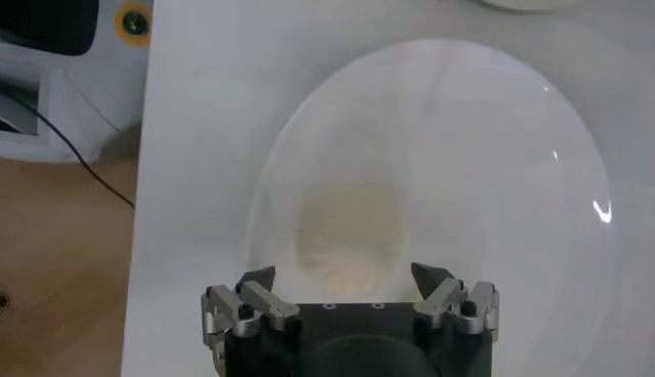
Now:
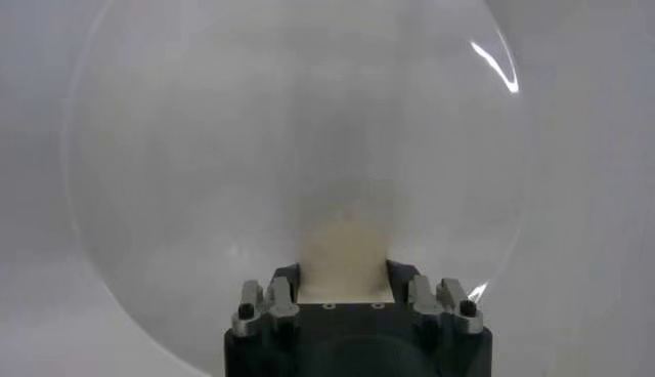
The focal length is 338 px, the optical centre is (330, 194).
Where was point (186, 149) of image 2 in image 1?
[330, 221]
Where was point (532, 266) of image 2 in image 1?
[603, 353]
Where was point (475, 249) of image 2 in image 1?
[556, 332]
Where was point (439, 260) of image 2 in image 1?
[523, 339]
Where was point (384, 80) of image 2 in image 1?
[492, 177]
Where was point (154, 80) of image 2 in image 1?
[317, 165]
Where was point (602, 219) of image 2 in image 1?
out of view
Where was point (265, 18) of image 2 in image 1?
[406, 121]
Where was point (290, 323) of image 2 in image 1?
on the gripper
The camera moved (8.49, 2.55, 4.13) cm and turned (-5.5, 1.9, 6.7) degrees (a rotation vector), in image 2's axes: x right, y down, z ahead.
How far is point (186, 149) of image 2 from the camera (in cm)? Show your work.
Match in image 1: (330, 221)
Lens distortion: small
Without the rotation = (330, 221) rotated by (5.5, -1.9, -6.7) degrees = (320, 189)
Shift in x = 320 − 186 = 134 px
Pixels from centre = 320 − 330 = -10 px
Depth = (focal length × move right − pixels from centre × move ahead) / shift = (338 × 8.49 − (-10) × 4.13) / 134 = (2869.62 − (-41.3)) / 134 = 2910.92 / 134 = 21.7 cm
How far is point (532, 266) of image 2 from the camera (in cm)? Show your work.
Match in image 1: (603, 353)
Lens distortion: small
Without the rotation = (603, 353) rotated by (5.5, -1.9, -6.7) degrees = (590, 282)
Shift in x = 590 − 532 = 58 px
Pixels from centre = 590 − 330 = 260 px
Depth = (focal length × move right − pixels from centre × move ahead) / shift = (338 × 8.49 − 260 × 4.13) / 58 = (2869.62 − 1073.8) / 58 = 1795.82 / 58 = 31.0 cm
